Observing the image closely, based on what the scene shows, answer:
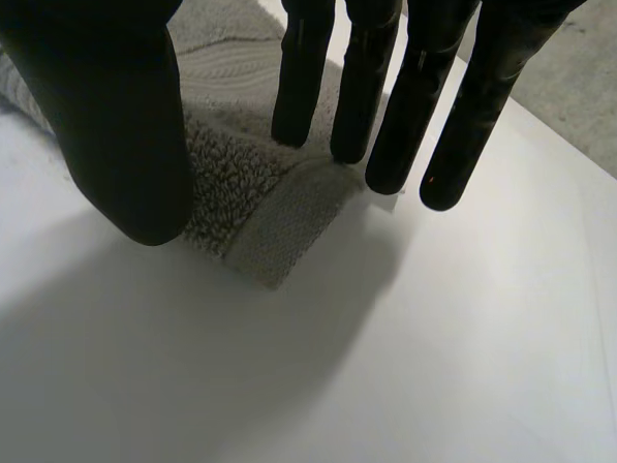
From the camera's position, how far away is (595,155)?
0.529 m

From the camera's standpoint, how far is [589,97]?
50.9 cm

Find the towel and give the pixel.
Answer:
(258, 207)

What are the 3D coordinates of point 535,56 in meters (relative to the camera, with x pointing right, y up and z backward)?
(0.295, 0.227, -0.520)

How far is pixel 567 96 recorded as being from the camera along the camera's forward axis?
0.520 m

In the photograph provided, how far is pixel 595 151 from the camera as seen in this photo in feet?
1.732

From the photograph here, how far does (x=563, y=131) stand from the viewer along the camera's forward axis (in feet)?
1.760

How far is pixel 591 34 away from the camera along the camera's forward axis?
486mm

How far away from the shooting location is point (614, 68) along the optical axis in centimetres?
48.8

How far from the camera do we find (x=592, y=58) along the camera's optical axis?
0.494m

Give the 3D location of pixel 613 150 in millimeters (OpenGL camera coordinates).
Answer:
(392, 104, -518)
